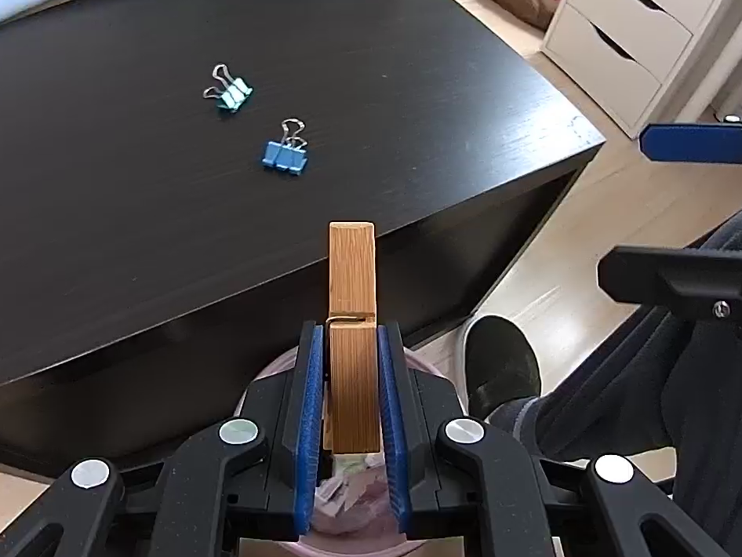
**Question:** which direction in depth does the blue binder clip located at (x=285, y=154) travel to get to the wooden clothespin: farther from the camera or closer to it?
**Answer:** Closer

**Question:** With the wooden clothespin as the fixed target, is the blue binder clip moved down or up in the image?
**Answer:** Down

